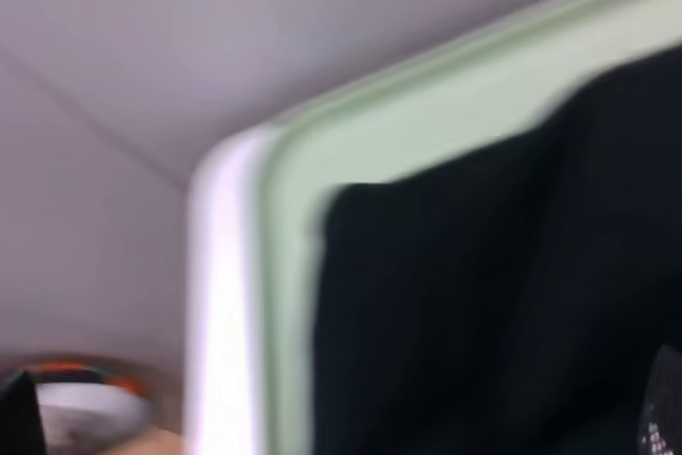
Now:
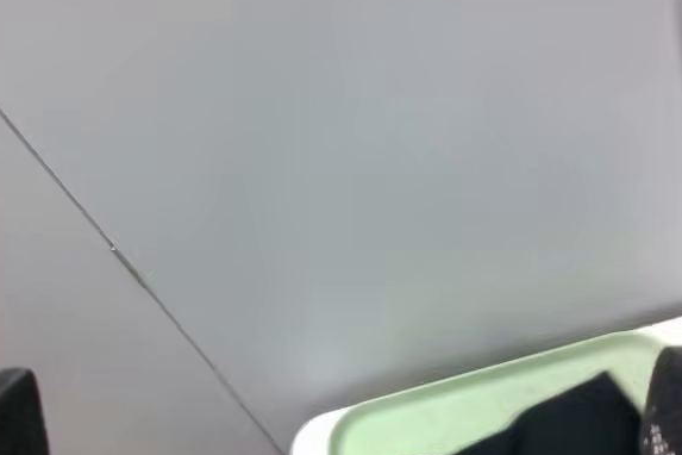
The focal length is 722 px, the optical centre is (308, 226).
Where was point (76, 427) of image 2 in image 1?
out of view
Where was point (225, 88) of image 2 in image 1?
out of view
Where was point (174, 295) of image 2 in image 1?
out of view
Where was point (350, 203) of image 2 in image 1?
out of view
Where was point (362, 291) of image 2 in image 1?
out of view
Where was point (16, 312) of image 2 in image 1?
out of view
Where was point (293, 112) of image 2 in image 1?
out of view
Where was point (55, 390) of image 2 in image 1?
out of view
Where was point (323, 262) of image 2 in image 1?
out of view
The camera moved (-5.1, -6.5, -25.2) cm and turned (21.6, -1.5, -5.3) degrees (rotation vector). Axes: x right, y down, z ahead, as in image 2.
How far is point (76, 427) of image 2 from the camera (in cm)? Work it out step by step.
Match in image 1: out of view, so can't triangulate
Depth by eye ≈ 69.4 cm
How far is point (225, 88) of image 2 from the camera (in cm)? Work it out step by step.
Match in image 1: out of view, so can't triangulate
Depth by eye ≈ 46.2 cm
